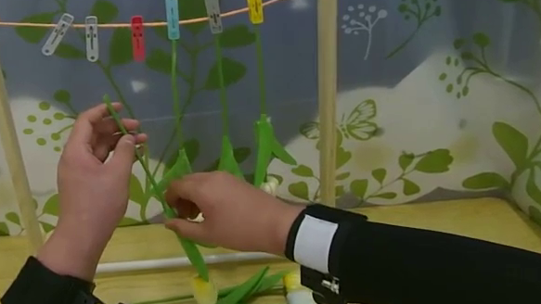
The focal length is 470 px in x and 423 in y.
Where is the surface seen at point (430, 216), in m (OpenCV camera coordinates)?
(0.250, 0.110, 0.889)

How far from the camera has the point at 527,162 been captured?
830 mm

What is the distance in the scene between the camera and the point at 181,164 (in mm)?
600

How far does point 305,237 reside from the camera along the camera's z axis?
45.8 centimetres

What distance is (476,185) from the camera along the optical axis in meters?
0.898

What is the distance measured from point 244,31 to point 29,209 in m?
0.397

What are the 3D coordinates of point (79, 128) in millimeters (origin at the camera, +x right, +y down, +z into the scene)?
(-189, -23, 445)

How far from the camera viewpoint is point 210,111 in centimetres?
70.1

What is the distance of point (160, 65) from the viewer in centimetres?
63.2

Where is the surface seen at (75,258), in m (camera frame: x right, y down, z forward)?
(-0.171, 0.108, 0.409)

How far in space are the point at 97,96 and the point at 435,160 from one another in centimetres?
53.7

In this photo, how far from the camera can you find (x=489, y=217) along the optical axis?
0.885 m

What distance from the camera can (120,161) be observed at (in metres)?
0.451

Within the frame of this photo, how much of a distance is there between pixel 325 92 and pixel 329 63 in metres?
0.043

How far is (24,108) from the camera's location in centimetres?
61.4

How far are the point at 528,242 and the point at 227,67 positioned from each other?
0.514 m

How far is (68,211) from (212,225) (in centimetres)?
14.7
